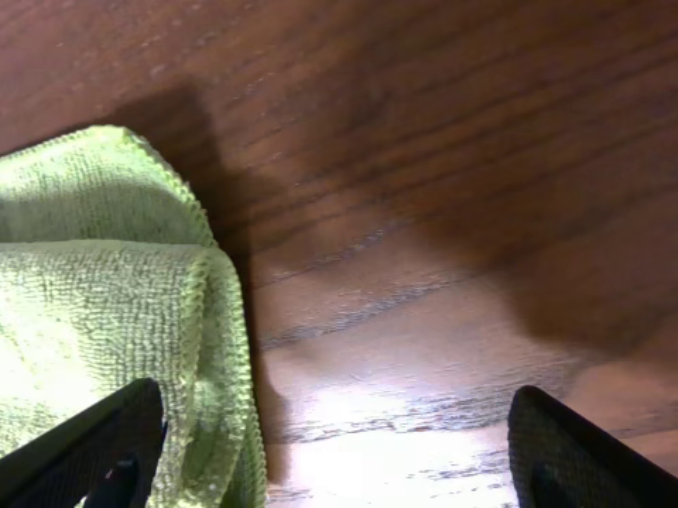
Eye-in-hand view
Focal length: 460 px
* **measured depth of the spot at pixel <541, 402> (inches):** 3.3
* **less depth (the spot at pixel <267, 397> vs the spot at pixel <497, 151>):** spot at pixel <497, 151>
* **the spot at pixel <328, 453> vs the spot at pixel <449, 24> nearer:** spot at pixel <449, 24>
